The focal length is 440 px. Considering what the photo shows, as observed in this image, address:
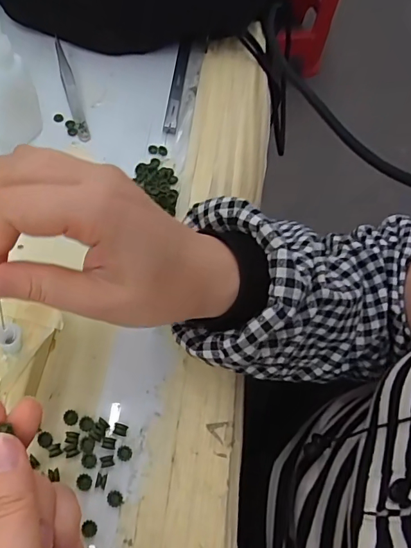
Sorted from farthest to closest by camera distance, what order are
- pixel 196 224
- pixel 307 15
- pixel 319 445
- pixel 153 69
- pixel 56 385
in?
1. pixel 307 15
2. pixel 153 69
3. pixel 319 445
4. pixel 196 224
5. pixel 56 385

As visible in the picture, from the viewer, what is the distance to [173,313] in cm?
21.9

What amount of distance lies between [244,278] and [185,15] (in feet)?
0.94

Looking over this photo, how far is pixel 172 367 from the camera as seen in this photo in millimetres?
281

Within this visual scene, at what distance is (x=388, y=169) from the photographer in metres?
0.27

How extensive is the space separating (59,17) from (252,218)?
0.31 m

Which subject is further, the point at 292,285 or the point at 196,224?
the point at 196,224

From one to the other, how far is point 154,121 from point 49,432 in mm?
270

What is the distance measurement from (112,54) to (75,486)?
1.272 feet

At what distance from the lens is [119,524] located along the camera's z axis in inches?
9.01

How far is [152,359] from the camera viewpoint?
280mm

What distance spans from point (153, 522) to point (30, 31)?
44.7cm

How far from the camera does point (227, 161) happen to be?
37.4 centimetres

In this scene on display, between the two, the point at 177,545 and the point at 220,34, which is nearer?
the point at 177,545

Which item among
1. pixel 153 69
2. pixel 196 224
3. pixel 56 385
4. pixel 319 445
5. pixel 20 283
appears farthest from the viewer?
pixel 153 69

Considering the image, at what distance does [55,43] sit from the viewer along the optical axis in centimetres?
42.1

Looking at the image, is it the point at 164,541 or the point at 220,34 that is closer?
the point at 164,541

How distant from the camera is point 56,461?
23.5 centimetres

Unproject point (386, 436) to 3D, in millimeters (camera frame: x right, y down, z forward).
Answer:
(96, 92, 263)

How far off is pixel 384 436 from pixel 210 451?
97 millimetres

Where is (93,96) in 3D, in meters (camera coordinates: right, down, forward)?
(-0.103, -0.156, 0.392)

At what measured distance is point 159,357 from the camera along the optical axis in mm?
281

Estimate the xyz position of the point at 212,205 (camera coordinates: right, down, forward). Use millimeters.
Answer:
(1, -40, 278)
